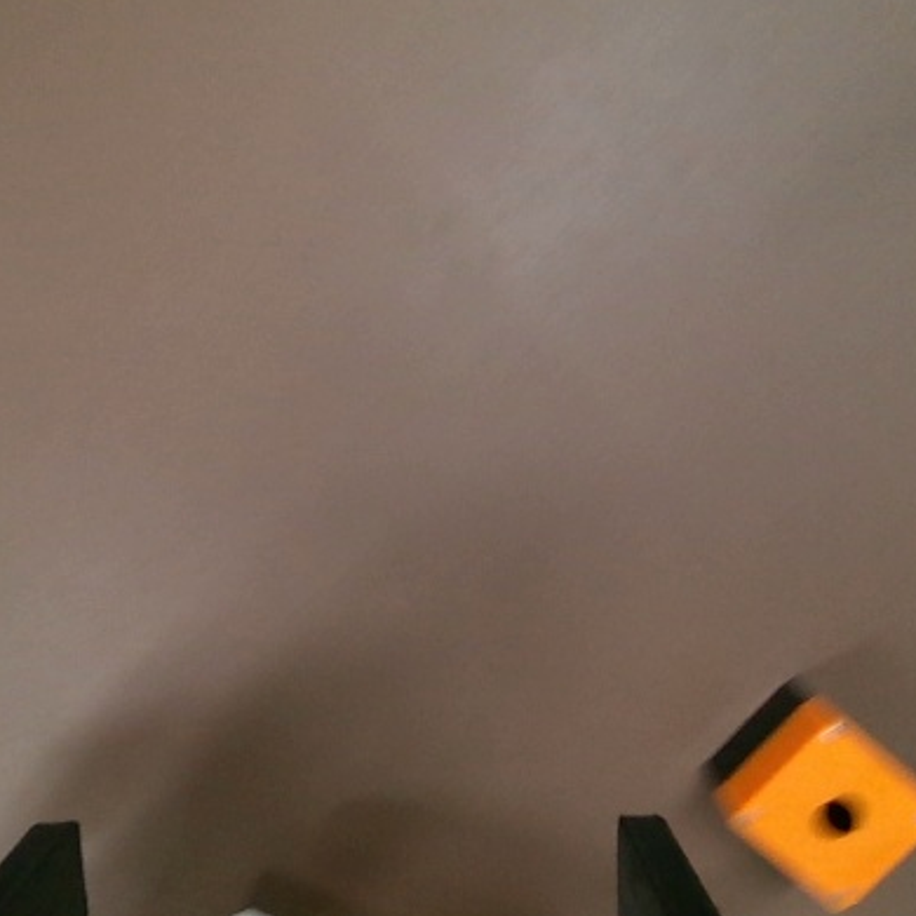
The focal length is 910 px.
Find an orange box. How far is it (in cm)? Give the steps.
Pixel: (820, 799)
Edge pixels: (770, 858), (870, 740)
Span in pixels = √((870 − 770)² + (858 − 740)²) = 155 px
True span ≈ 8.0 cm
Depth = focal length × true span ÷ span in pixels = 910 × 8.0 ÷ 155 = 47.0 cm
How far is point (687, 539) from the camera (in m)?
0.50
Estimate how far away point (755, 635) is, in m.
0.51
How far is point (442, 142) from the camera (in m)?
0.48
